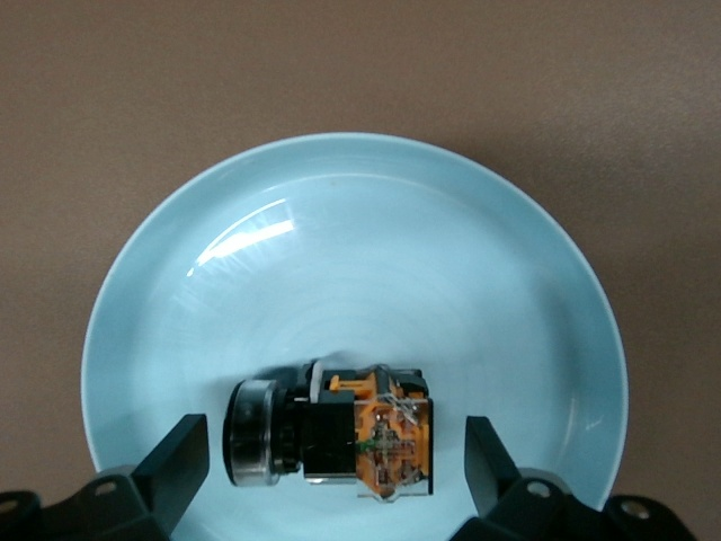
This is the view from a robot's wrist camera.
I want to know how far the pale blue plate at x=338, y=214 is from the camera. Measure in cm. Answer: 14.7 cm
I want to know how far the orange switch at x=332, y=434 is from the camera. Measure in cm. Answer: 13.7 cm
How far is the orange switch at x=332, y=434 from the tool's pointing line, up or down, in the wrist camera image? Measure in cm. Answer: 1.5 cm up
